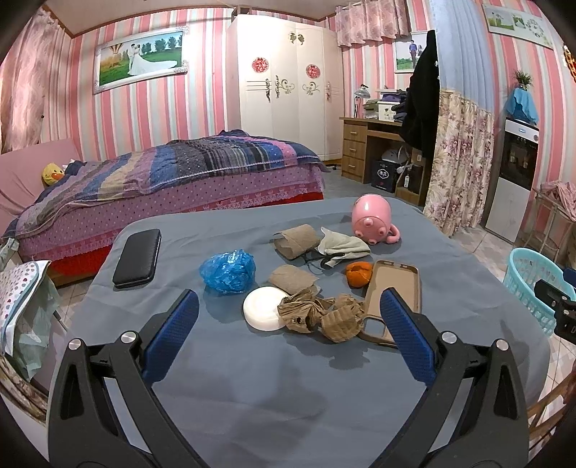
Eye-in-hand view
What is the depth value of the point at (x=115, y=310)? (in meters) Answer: The point at (x=115, y=310) sits about 0.238 meters away.
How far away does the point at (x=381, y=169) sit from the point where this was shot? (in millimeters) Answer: Looks like 2193 millimeters.
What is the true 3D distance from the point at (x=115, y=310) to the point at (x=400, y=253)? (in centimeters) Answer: About 47.3 centimeters.
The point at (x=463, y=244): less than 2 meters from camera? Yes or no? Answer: yes
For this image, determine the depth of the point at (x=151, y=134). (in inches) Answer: Maybe 91.9 inches.
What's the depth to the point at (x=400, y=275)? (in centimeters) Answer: Somewhere near 30.3 centimeters.
